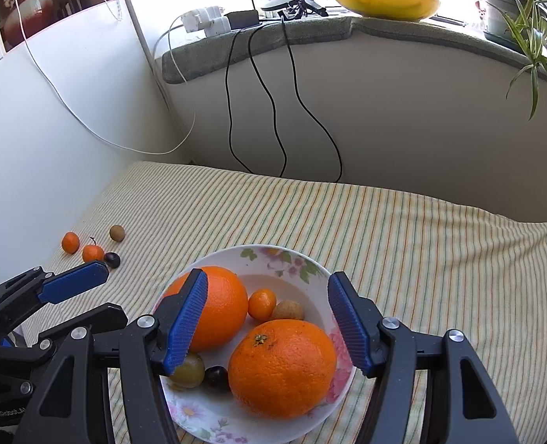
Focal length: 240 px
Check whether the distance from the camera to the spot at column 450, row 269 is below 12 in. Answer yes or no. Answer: Yes.
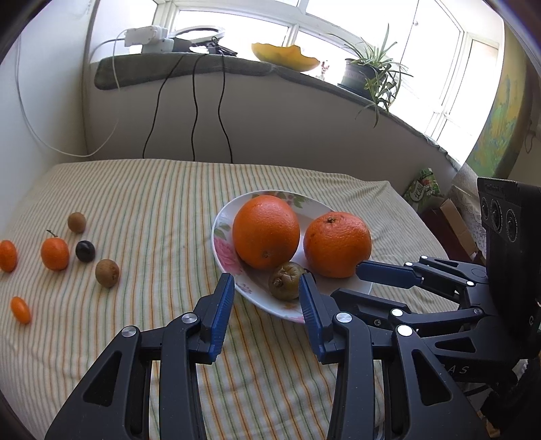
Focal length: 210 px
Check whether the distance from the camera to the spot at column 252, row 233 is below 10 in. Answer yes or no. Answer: Yes.
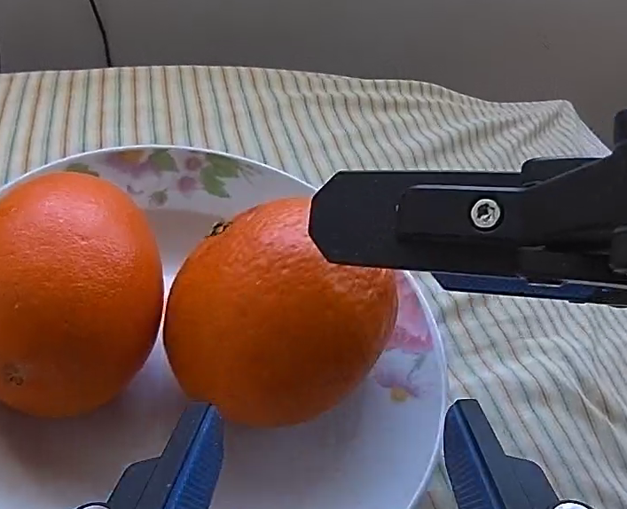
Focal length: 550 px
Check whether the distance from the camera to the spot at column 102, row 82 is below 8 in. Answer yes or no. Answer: No.
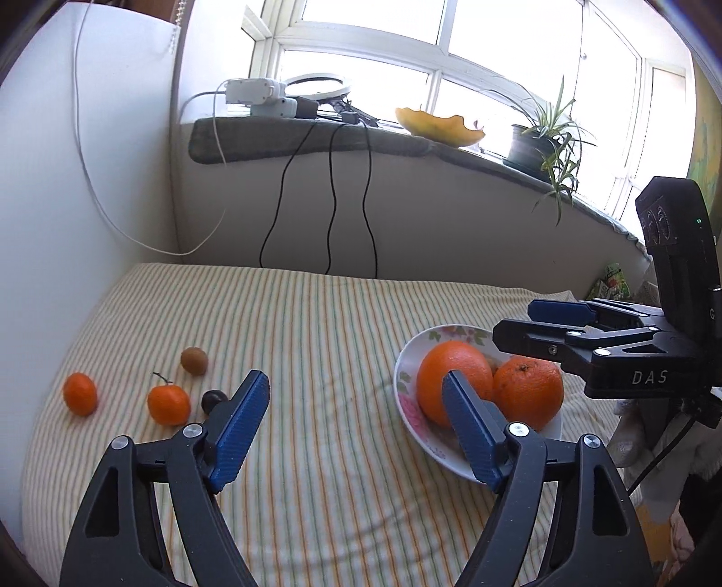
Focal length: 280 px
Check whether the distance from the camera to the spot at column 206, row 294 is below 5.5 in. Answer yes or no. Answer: No.
